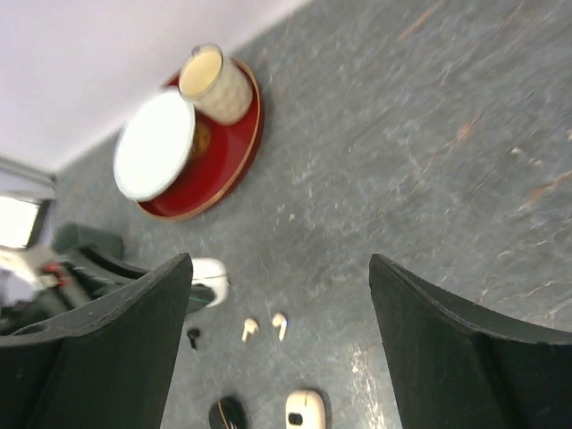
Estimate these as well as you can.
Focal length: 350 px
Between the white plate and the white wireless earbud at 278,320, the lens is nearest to the white wireless earbud.
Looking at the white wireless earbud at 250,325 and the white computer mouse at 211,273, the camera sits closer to the white computer mouse.
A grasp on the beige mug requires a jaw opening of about 11.7 cm.
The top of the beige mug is 9.0 cm above the counter.
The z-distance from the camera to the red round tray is 57.1 cm.
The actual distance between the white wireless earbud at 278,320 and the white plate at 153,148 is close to 40.8 cm.
